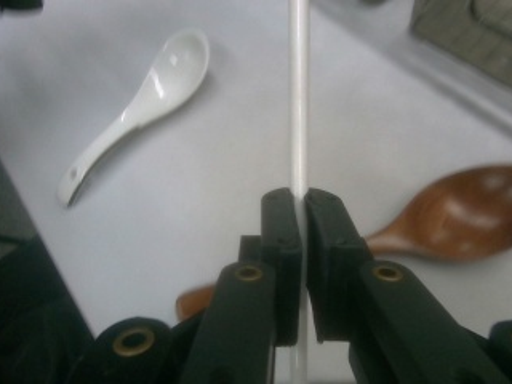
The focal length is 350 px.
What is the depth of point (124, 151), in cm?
22.2
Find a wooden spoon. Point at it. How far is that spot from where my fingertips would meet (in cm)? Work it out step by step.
Where the fingertips would meet: pixel (294, 212), depth ≈ 11.2 cm
Wooden spoon: pixel (482, 208), depth ≈ 15.4 cm
Ahead = object depth - fingertip depth = 15.4 - 11.2 = 4.2 cm
Right of the fingertips ≈ 8.7 cm
Down from the fingertips ≈ 0.1 cm
Total distance = √(ahead² + right² + down²) = √(4.2² + 8.7² + 0.1²) = 9.7 cm
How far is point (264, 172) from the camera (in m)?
0.20
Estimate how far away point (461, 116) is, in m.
0.19
